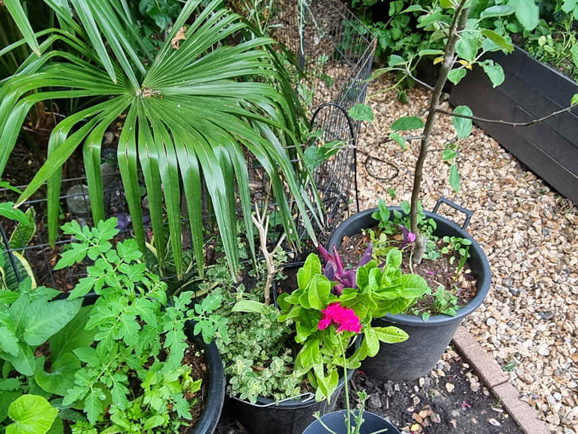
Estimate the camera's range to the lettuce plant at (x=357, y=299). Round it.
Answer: 1.4 m.
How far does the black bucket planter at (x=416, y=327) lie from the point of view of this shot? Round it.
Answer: 1.6 m.
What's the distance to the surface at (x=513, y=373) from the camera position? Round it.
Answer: 1.9 m.
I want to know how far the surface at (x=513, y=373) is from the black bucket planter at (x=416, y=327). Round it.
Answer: 0.5 m.
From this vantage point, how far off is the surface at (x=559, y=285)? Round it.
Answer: 2.1 m.
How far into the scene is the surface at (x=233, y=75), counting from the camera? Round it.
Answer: 1.5 m.
